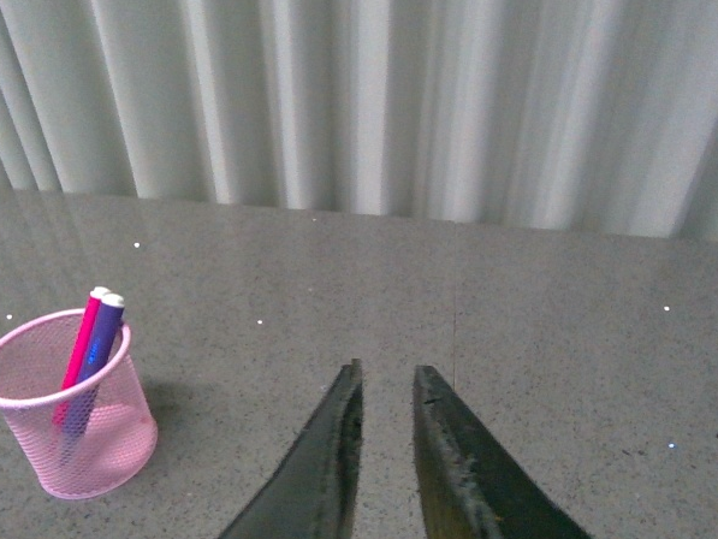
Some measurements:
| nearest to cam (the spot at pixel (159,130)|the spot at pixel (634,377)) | The spot at pixel (634,377). |
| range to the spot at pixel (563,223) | 66.5 cm. |
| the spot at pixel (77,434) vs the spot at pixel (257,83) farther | The spot at pixel (257,83). |
